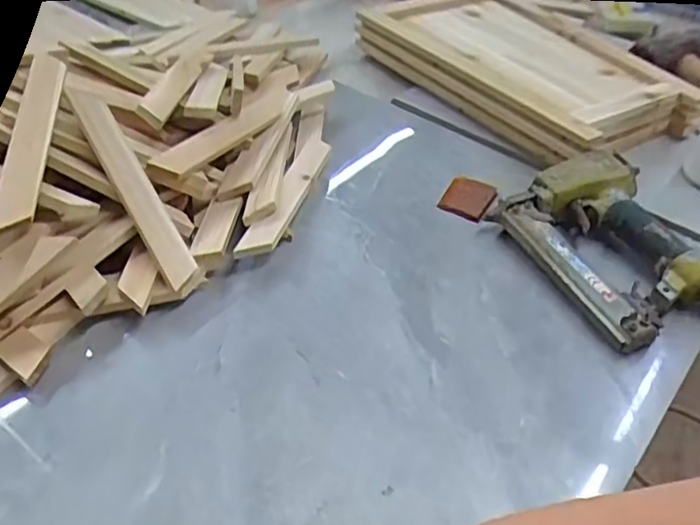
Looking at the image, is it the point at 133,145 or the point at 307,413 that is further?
the point at 133,145

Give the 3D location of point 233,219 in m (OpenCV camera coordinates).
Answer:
(-0.097, -0.036, 0.533)

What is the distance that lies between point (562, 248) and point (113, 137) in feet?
1.235

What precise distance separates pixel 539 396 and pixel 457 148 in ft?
1.168

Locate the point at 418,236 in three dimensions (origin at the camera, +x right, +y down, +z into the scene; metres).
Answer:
(0.062, -0.023, 0.576)

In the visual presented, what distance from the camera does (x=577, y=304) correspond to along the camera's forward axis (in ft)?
1.683

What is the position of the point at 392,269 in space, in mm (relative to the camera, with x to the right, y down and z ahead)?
(36, 6, 542)

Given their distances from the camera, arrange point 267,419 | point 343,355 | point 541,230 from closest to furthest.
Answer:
1. point 267,419
2. point 343,355
3. point 541,230

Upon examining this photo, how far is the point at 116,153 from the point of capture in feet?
1.633

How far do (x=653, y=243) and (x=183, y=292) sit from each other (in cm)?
39.2

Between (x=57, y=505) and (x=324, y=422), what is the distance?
167mm

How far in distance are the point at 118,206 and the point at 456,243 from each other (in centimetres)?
28.8

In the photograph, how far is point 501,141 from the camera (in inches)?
27.35

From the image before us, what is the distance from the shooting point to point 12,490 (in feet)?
1.245

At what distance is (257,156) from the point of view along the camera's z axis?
0.587 metres

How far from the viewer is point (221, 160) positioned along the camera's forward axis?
609 millimetres

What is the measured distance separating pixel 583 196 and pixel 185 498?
41.6 centimetres

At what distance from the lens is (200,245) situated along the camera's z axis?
51.7cm

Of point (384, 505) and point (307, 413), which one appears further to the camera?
point (307, 413)

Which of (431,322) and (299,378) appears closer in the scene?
(299,378)

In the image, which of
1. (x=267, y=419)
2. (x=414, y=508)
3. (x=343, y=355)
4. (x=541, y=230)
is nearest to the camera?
(x=414, y=508)

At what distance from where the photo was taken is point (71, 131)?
0.502 meters

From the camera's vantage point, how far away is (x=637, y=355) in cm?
48.1
